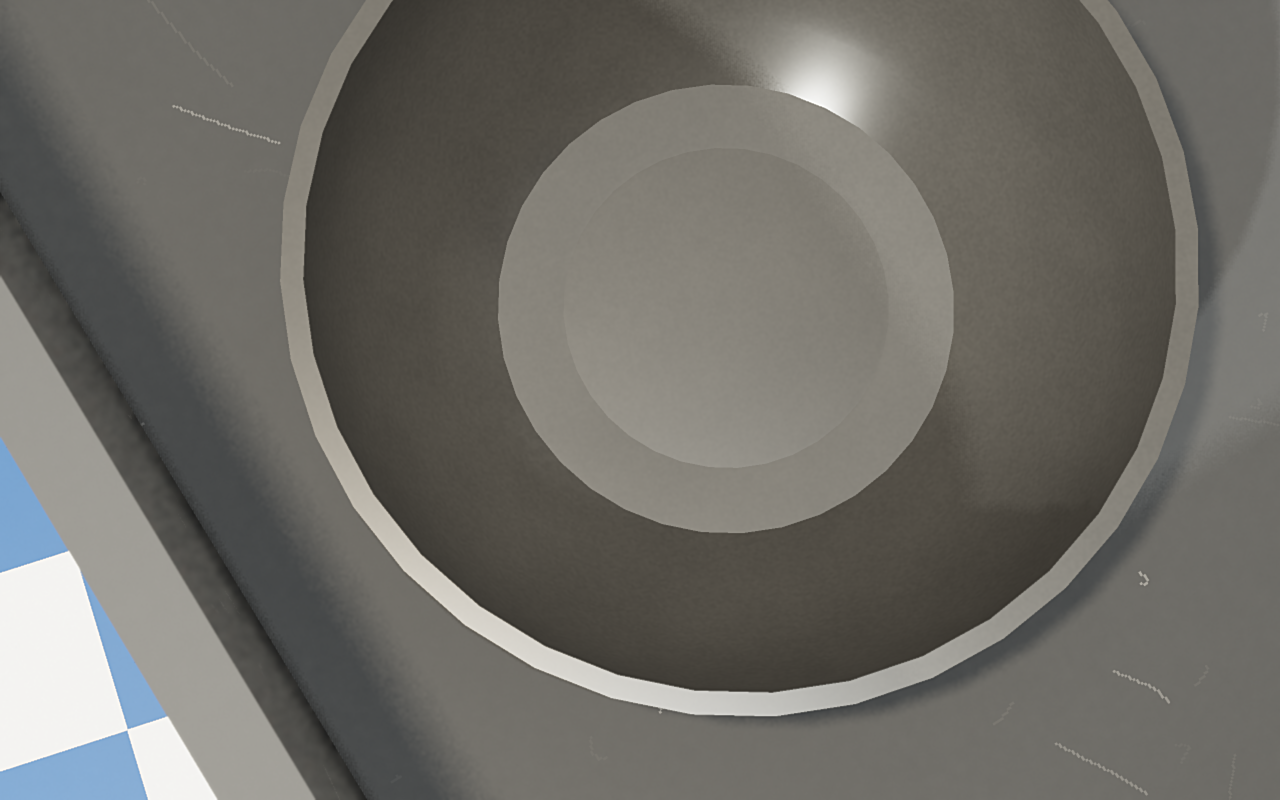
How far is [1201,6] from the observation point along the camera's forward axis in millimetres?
445

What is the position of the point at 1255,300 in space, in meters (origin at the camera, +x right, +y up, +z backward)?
(0.090, 0.014, -0.439)

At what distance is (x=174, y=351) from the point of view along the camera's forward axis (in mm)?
433

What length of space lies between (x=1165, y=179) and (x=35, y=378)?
0.160 metres

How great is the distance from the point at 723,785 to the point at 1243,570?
0.265 ft

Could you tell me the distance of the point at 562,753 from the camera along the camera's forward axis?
0.425 meters

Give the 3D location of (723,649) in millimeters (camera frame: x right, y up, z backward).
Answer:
(11, -34, -408)

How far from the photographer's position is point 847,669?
398mm

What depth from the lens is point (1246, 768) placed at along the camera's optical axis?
1.403 feet

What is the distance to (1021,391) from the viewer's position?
0.423m

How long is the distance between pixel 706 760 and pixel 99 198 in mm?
119

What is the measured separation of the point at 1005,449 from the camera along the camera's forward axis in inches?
16.57

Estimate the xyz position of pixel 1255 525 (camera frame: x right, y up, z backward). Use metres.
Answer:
(0.088, -0.018, -0.433)

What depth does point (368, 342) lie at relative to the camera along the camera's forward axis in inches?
16.25

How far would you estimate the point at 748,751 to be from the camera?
0.426 metres

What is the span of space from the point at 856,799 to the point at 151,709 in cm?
10.1

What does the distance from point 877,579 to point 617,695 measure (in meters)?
0.048

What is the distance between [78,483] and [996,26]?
0.165m
